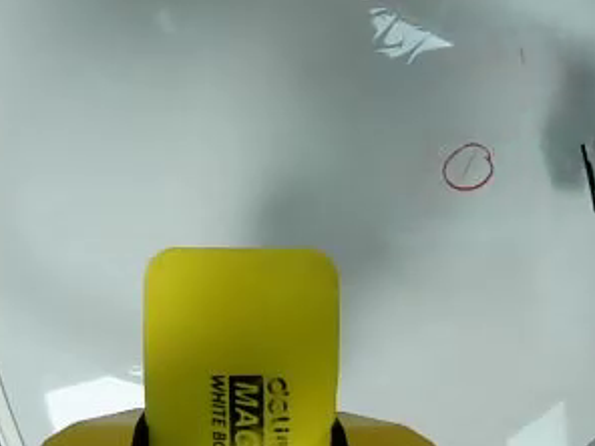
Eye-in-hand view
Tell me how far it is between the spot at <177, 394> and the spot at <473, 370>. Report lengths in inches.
9.0 inches
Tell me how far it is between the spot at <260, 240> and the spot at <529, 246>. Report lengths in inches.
7.6 inches
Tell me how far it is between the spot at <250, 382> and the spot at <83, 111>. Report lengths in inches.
8.4 inches
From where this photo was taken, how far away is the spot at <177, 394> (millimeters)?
87 millimeters
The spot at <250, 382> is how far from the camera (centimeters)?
9.0 centimeters
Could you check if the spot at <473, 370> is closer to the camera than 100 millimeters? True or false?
false
